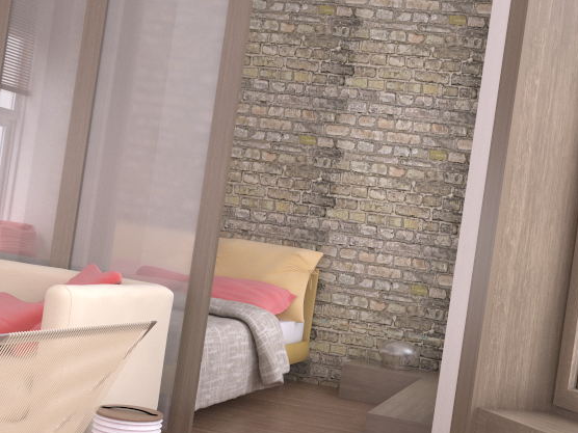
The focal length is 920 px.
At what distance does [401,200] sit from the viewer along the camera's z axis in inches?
266

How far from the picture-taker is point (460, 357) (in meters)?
3.66

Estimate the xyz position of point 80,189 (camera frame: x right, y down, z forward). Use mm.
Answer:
(-961, -123, 4346)

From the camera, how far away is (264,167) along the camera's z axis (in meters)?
7.09

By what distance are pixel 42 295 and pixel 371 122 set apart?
3.43 m

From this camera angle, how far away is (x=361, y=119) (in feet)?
22.6

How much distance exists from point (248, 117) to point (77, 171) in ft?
9.67

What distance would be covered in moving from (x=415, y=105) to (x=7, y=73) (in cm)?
319

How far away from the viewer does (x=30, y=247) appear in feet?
14.6

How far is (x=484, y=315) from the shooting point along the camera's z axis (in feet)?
11.5

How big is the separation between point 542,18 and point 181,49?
162 cm

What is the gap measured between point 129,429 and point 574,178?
6.46 ft

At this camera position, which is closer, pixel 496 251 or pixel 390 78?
pixel 496 251

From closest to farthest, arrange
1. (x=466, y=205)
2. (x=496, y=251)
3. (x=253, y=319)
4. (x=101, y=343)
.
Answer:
(x=101, y=343), (x=496, y=251), (x=466, y=205), (x=253, y=319)

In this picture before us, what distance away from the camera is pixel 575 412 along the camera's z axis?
11.5 ft

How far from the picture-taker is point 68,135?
437 cm

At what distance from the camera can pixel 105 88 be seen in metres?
4.35

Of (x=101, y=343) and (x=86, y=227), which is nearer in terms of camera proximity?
(x=101, y=343)

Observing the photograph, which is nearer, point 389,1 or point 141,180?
point 141,180

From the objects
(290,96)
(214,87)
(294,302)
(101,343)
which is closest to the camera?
(101,343)

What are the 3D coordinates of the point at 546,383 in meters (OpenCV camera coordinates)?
(1.03, 0.67, 3.63)

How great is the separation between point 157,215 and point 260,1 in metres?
3.43

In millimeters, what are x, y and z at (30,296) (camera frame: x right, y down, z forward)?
(-1123, 351, 4092)
